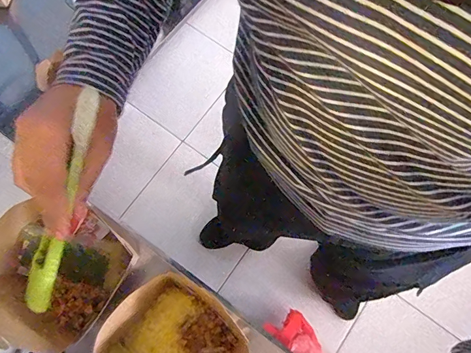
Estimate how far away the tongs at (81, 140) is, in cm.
31.8
